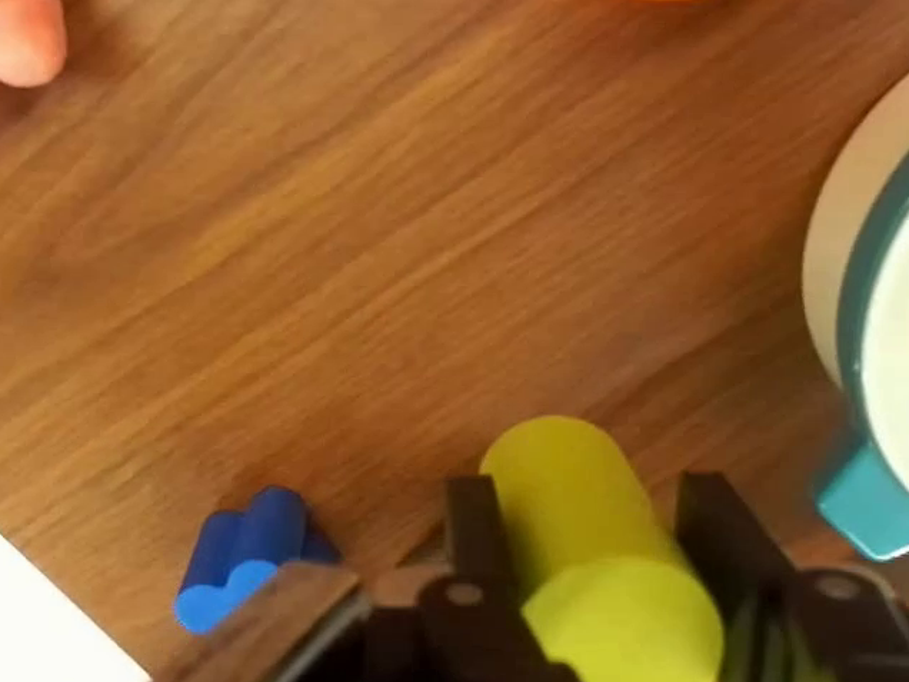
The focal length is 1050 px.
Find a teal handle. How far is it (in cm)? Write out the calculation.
Pixel: (868, 508)
Edges: (848, 539), (903, 487)
Size in the image = √((903 − 848)² + (539 − 487)²) = 76 px
Actual size ≈ 1.7 cm
Distance = focal length × actual size / size in the image = 1050 × 1.7 / 76 = 23.5 cm
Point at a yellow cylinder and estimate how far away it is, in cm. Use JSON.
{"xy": [621, 615], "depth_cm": 12.8}
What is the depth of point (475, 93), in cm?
26.8
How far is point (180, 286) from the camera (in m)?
0.296
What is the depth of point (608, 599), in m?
0.131
